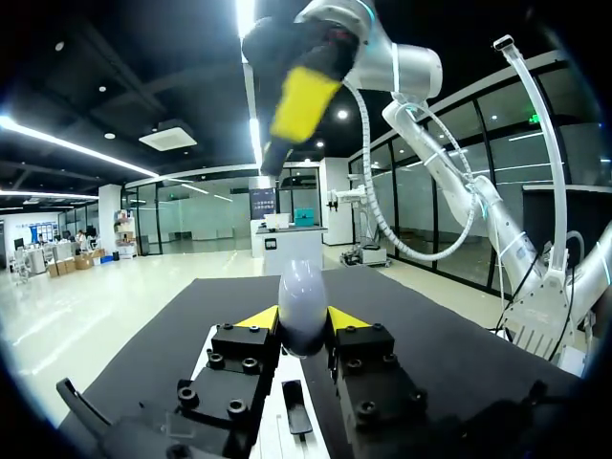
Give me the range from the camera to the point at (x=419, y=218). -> ~279.8cm
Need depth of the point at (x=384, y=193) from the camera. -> ~360.4cm
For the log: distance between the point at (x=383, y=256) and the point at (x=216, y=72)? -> ~347.6cm
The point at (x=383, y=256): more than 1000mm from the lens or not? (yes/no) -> yes
